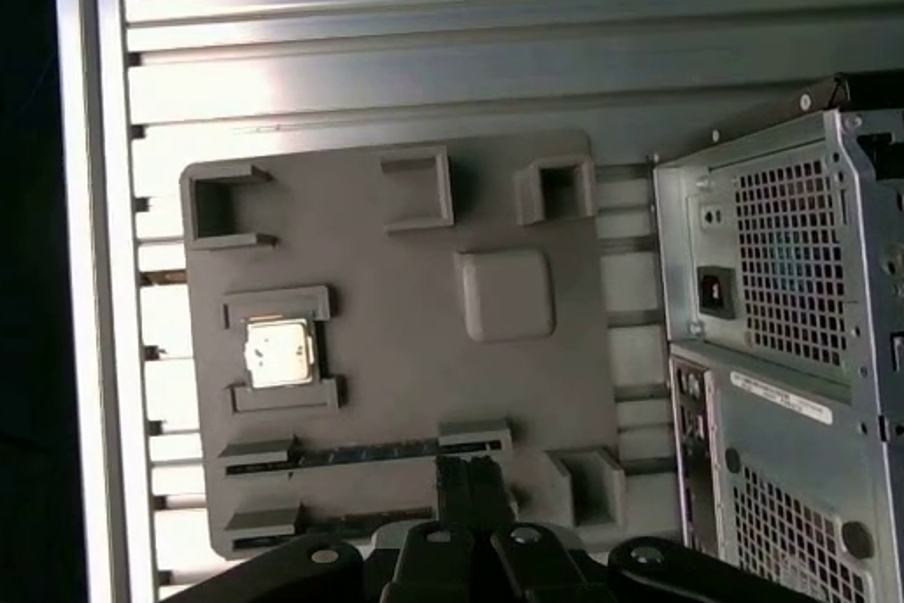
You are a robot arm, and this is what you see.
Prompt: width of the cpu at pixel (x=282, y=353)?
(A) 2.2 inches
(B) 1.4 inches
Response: B

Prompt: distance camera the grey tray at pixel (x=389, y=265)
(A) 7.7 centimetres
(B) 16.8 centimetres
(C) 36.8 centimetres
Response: C

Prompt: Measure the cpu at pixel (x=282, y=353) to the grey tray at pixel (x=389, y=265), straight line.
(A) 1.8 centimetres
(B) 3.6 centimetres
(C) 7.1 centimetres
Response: C

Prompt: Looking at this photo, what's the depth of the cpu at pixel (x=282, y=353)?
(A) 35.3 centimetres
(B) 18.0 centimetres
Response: A

